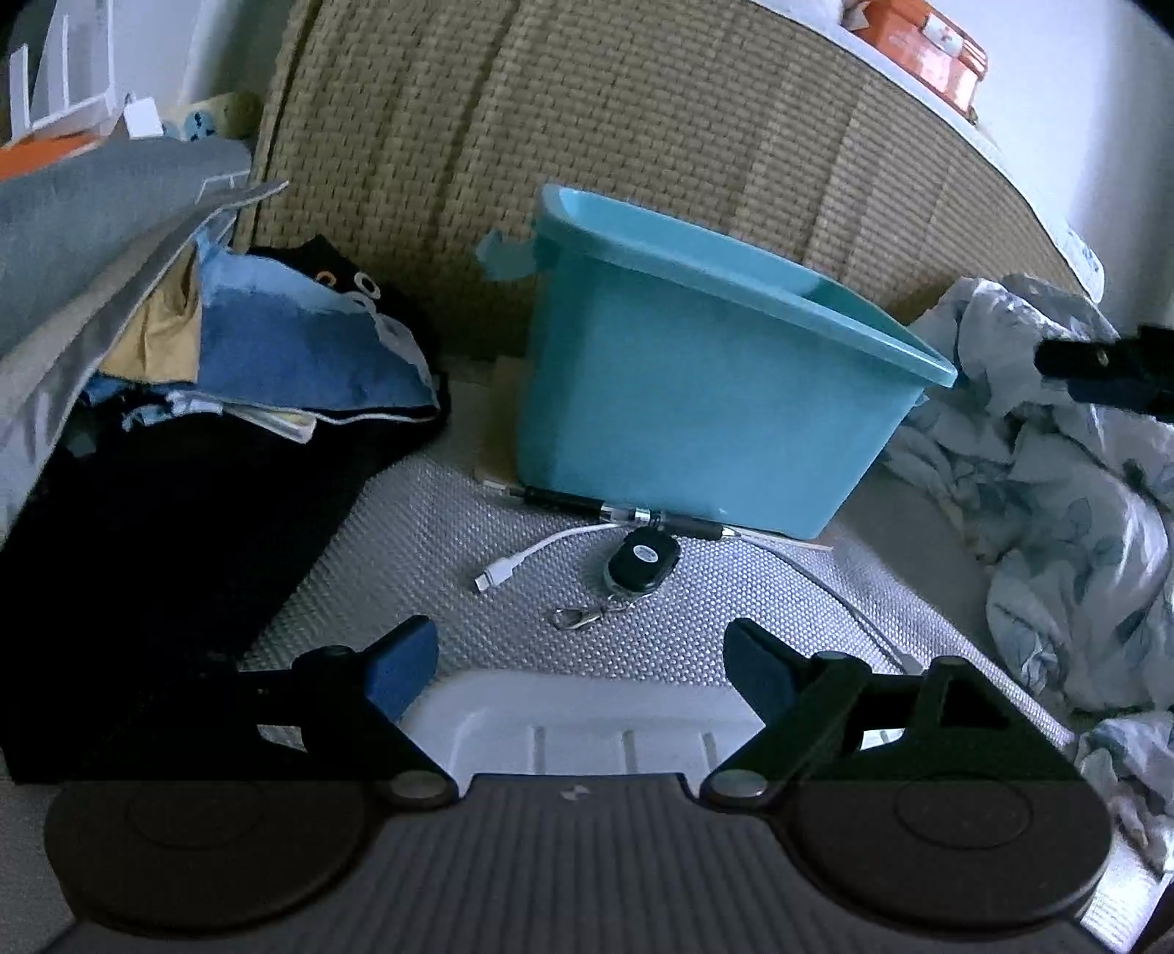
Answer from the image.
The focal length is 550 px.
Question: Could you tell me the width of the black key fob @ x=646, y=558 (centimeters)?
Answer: about 2.8 cm

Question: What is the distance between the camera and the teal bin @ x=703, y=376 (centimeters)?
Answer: about 26.3 cm

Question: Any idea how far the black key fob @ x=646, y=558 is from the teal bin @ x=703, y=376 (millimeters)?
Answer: about 96 mm

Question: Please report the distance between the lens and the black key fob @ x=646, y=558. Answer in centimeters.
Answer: about 27.8 cm

